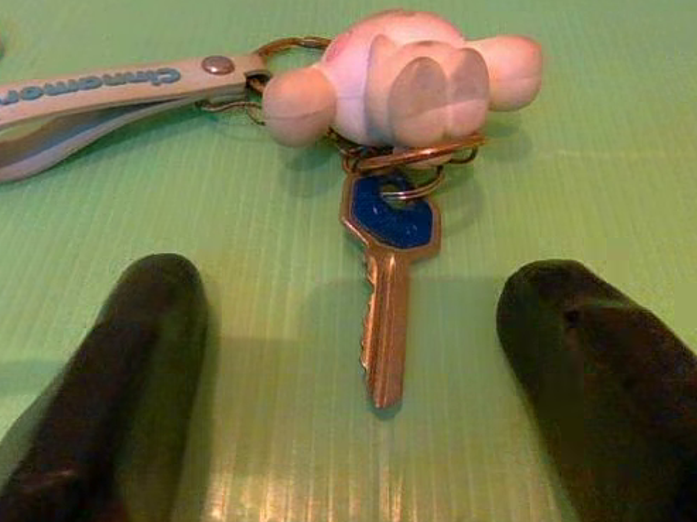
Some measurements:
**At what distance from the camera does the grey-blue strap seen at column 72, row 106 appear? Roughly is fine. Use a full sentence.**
Seen from the camera, the grey-blue strap seen at column 72, row 106 lies at a depth of 11 centimetres.

